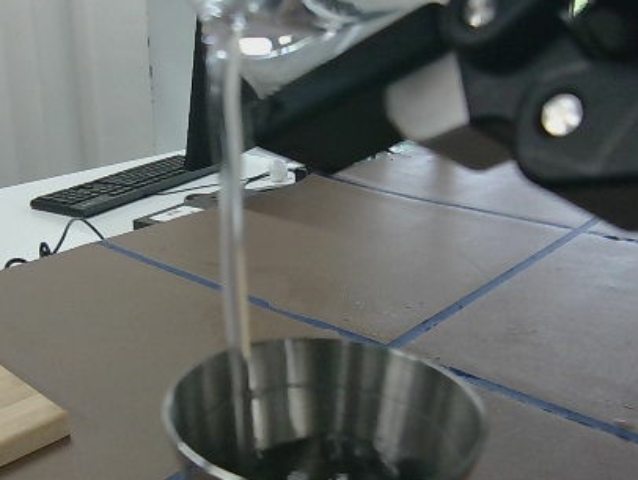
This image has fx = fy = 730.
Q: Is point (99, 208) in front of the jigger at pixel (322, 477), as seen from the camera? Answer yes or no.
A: no
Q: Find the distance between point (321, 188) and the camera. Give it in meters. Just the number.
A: 1.063
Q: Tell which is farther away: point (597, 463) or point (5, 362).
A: point (5, 362)
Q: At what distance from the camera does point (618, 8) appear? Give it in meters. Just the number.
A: 0.104
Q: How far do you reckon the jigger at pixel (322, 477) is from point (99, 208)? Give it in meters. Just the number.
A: 1.185
